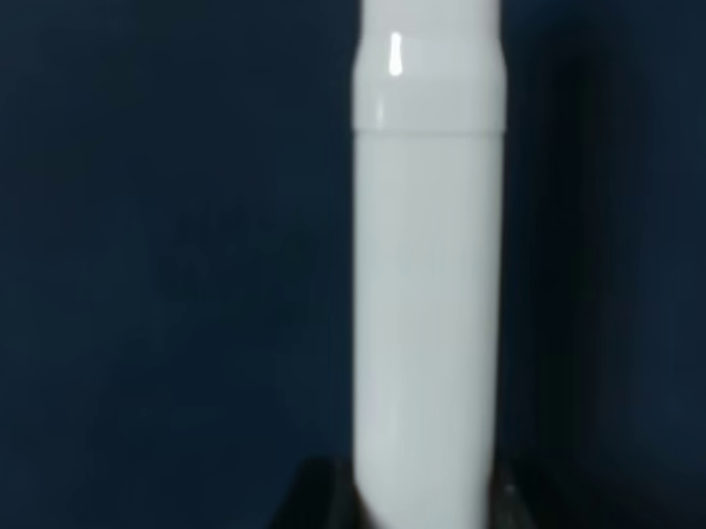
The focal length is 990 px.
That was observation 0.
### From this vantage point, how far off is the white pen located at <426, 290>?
0.100 metres

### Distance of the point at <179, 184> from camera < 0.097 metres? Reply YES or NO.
NO

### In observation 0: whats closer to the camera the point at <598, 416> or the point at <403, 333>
the point at <403, 333>

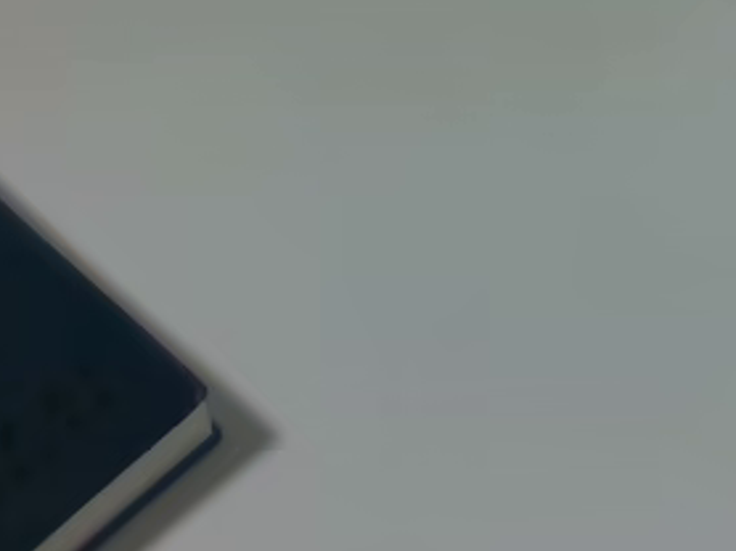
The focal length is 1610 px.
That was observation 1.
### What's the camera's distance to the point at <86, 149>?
0.491 metres

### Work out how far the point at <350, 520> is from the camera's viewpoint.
0.411 metres

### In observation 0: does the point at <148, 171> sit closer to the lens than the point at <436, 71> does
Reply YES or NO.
NO

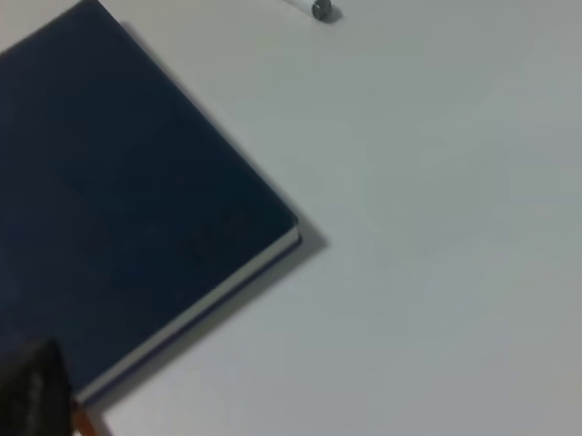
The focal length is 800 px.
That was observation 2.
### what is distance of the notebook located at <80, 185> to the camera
0.449 metres

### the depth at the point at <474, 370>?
0.395 metres

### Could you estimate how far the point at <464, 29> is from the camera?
0.500 metres

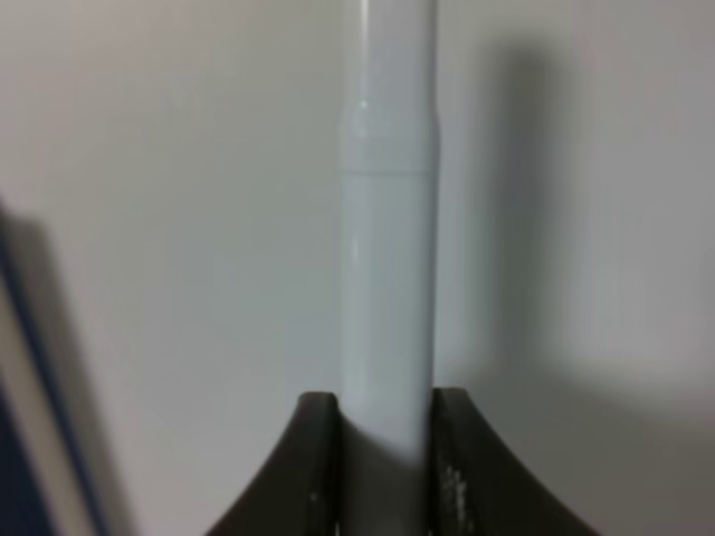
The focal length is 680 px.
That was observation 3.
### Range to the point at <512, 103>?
0.157 metres

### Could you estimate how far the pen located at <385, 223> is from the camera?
0.100 metres

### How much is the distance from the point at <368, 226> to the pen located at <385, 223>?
0.003 metres

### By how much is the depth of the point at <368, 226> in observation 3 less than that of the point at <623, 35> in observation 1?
0.397 metres

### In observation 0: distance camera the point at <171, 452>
0.177 metres

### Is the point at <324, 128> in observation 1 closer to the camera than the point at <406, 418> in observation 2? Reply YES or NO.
NO

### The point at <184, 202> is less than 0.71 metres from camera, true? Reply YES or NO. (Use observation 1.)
YES

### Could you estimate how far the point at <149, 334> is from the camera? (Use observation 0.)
0.172 metres

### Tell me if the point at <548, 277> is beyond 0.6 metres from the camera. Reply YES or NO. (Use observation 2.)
NO

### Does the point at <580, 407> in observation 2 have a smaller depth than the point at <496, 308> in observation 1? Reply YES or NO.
YES

